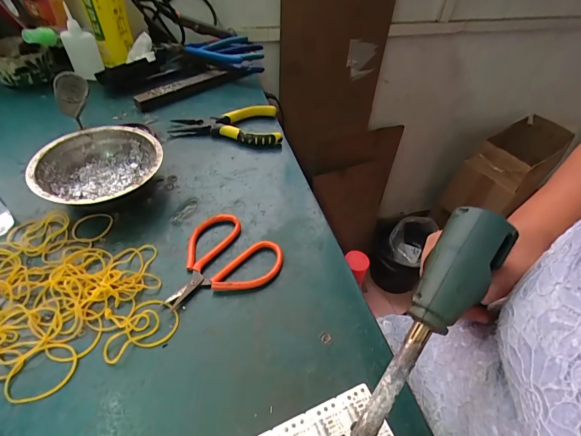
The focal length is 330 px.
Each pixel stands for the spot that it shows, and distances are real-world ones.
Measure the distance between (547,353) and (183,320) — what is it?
250mm

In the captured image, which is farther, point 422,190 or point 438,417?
point 422,190

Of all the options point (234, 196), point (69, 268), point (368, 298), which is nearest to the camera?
point (69, 268)

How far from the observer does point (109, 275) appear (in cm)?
29.7

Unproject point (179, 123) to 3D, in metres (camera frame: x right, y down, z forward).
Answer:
(-0.153, -0.130, 0.459)

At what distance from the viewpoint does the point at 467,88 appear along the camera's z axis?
32.49 inches

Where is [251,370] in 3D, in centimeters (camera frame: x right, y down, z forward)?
(-3.0, 11.9, 26.0)

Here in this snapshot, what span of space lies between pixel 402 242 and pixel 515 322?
916 millimetres

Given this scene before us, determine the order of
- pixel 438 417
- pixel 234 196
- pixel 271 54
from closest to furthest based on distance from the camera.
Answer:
1. pixel 438 417
2. pixel 234 196
3. pixel 271 54

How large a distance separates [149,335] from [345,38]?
640 millimetres

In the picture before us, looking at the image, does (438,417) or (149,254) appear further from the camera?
(149,254)

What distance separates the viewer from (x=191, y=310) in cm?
28.8

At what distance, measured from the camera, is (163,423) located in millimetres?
231

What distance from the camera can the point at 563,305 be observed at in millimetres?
183

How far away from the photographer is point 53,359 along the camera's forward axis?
0.829ft

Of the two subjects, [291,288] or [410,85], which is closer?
[291,288]

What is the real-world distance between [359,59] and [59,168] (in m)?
0.55

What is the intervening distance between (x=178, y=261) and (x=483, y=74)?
0.84 meters

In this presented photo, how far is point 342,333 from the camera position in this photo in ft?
0.93

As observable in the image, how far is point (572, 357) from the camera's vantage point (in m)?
0.17

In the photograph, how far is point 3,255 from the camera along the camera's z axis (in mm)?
311

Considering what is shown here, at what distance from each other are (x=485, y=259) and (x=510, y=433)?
112 millimetres

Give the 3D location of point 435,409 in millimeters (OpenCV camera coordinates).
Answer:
(114, 151, 262)
